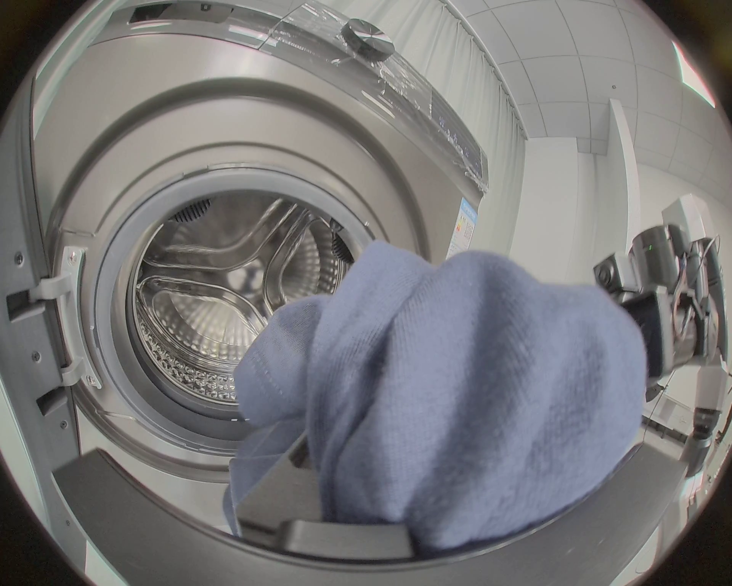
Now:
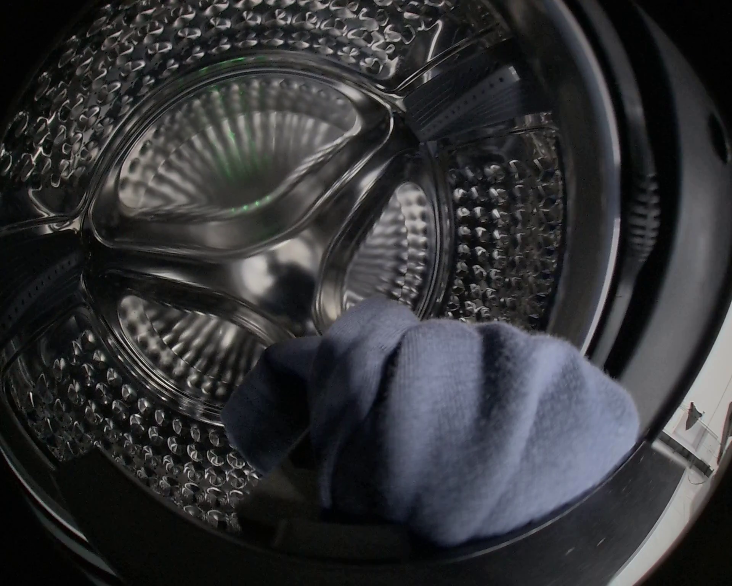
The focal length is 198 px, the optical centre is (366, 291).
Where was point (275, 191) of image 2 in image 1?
[243, 241]
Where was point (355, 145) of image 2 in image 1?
[281, 212]
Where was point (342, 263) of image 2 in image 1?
[278, 273]
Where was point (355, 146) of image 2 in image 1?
[281, 212]
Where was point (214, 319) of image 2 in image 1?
[215, 305]
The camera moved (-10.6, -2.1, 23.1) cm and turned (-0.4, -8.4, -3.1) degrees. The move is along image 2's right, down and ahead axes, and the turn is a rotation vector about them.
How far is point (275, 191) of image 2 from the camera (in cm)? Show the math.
In image 1: (243, 241)
Lens distortion: too large to triangulate
Depth by eye ≈ 17.3 cm
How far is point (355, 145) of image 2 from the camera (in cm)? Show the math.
In image 1: (281, 212)
Lens distortion: too large to triangulate
Depth by eye ≈ 19.6 cm
